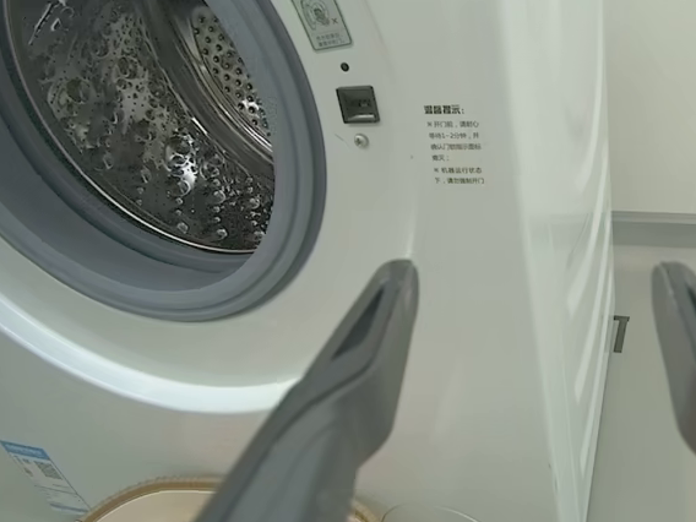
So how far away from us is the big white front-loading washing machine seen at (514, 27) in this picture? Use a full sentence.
From where the picture was taken, the big white front-loading washing machine seen at (514, 27) is about 0.290 m away.
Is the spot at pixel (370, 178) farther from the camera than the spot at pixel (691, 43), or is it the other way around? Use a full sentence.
Of the spot at pixel (370, 178) and the spot at pixel (691, 43), the one farther from the camera is the spot at pixel (691, 43).
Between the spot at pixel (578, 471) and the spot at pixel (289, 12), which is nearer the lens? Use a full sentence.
Looking at the spot at pixel (289, 12) and the spot at pixel (578, 471), the camera sits closer to the spot at pixel (289, 12).
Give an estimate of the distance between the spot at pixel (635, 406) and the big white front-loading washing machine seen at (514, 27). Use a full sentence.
The 3D distance between the spot at pixel (635, 406) and the big white front-loading washing machine seen at (514, 27) comes to 0.565 m.
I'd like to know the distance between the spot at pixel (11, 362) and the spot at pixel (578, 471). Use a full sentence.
The spot at pixel (578, 471) lies at a distance from the spot at pixel (11, 362) of about 0.512 m.
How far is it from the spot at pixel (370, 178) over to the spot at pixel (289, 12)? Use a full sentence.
The straight-line distance between the spot at pixel (370, 178) and the spot at pixel (289, 12) is 0.099 m.
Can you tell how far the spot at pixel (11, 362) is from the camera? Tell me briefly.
The spot at pixel (11, 362) sits 0.615 m from the camera.
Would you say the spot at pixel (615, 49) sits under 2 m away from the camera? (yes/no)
yes
